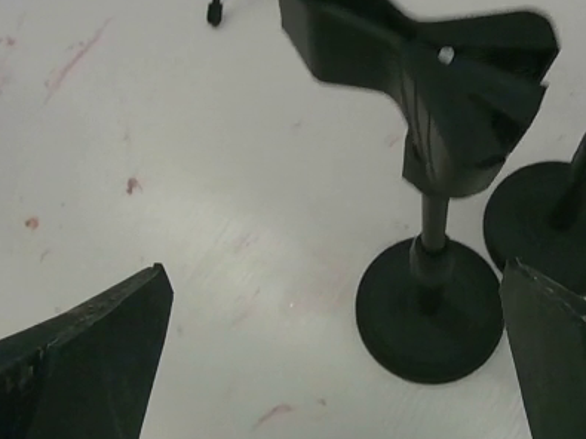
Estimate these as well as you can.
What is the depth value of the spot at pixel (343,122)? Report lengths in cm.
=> About 50.3 cm.
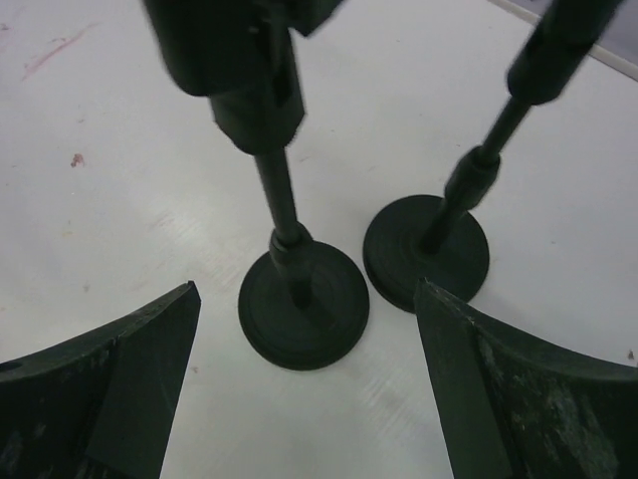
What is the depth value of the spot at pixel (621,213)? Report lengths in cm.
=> About 36.5 cm.
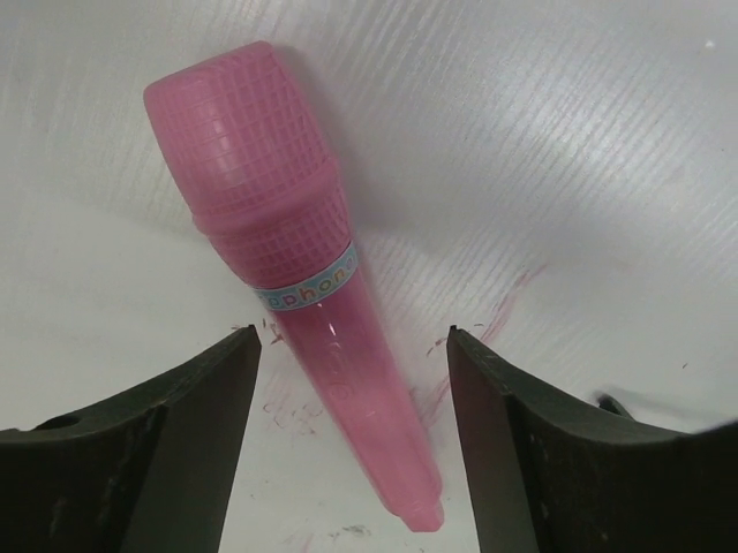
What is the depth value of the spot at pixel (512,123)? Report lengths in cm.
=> About 15.0 cm.
